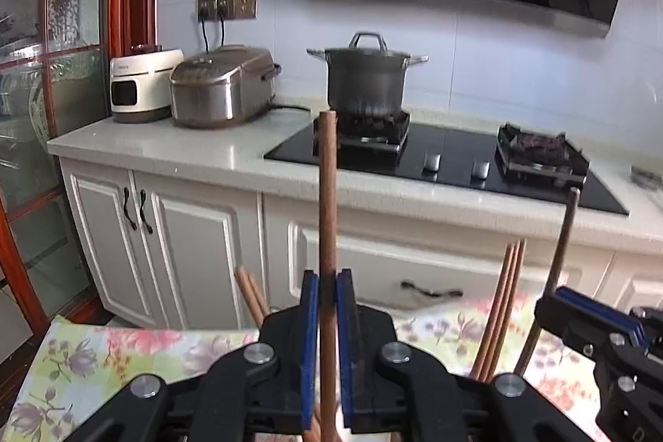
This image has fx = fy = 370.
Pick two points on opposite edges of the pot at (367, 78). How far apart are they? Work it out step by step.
Actual size ≈ 25.4 cm
Edges: (307, 49), (402, 93)
Size in pixels = sqrt((402 - 307)^2 + (93 - 49)^2) = 105 px
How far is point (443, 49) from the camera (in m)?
1.052
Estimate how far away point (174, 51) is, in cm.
108.4
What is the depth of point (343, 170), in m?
0.731
